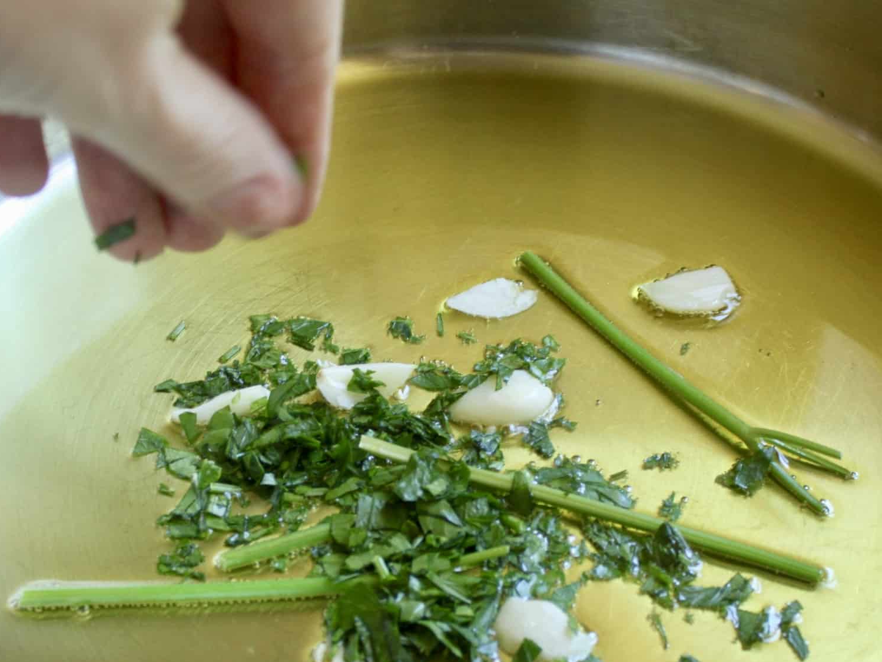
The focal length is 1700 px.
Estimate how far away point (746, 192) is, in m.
0.451
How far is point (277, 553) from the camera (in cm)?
35.2
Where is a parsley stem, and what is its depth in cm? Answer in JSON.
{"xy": [626, 516], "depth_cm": 35.5}
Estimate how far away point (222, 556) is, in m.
0.353
